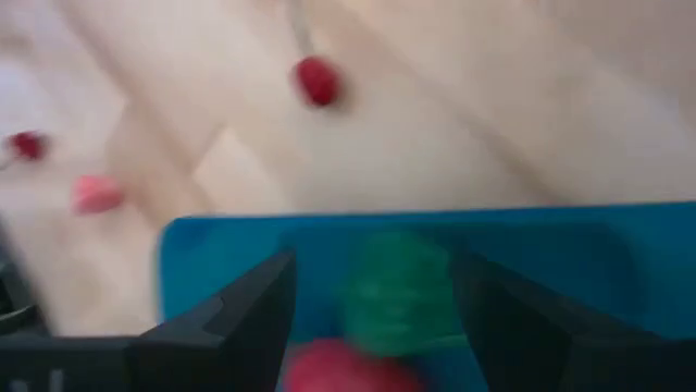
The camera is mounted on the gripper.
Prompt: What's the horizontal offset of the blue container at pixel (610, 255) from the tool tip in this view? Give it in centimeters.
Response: 8.3 cm right, more or less.

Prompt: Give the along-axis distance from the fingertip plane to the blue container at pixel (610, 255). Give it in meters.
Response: Looks like 0.013 m.

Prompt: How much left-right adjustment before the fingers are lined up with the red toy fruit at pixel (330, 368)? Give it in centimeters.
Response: Looks like 1.7 cm left.

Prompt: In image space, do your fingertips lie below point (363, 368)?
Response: No.

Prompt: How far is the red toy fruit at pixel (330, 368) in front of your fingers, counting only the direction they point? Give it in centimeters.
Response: Around 1.1 cm to go.

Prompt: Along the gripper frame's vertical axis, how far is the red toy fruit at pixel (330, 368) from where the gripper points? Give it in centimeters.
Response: You'd move 5.8 cm down.

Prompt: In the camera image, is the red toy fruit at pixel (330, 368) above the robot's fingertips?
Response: No.

